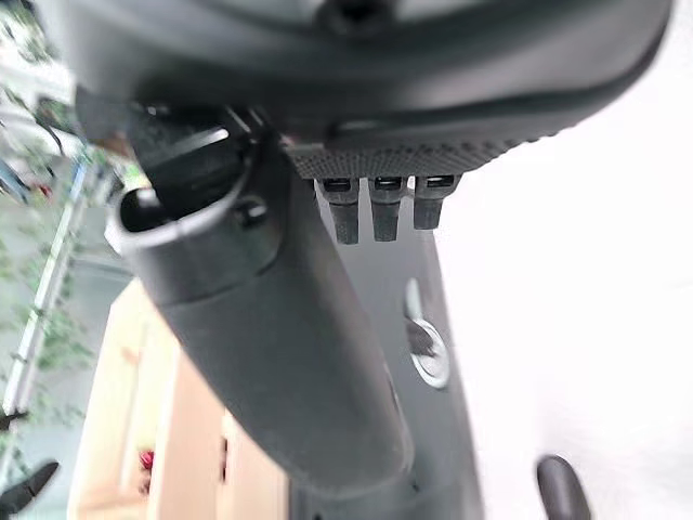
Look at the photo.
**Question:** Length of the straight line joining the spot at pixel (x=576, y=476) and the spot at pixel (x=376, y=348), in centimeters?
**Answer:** Just about 65.4 centimeters.

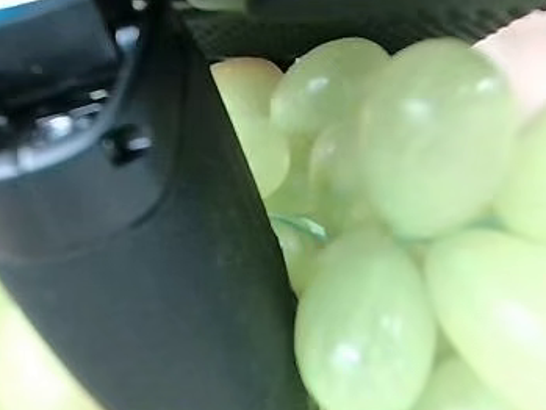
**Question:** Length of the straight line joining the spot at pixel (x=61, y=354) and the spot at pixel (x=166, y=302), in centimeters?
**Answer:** Just about 2.0 centimeters.

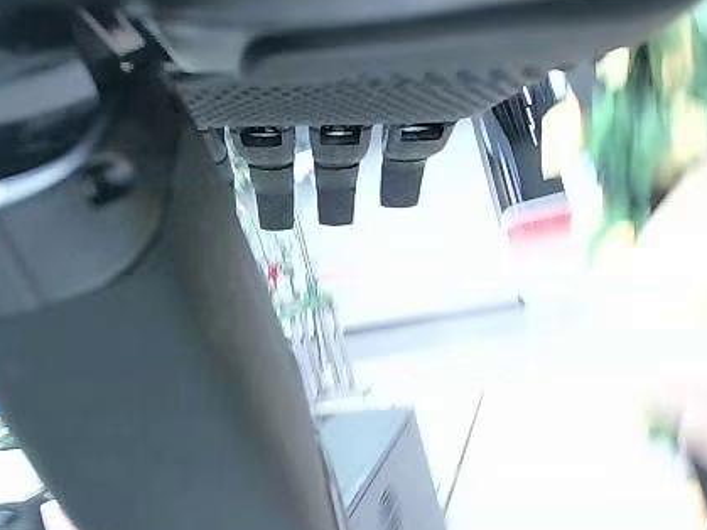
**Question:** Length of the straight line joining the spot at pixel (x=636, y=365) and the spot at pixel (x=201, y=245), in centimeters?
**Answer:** Just about 27.4 centimeters.

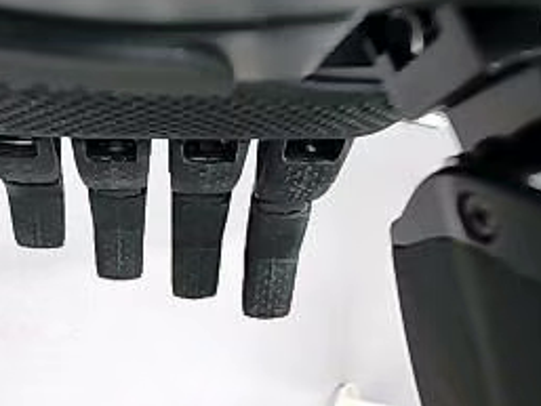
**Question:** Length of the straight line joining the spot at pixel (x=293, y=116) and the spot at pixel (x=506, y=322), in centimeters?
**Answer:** Just about 3.9 centimeters.

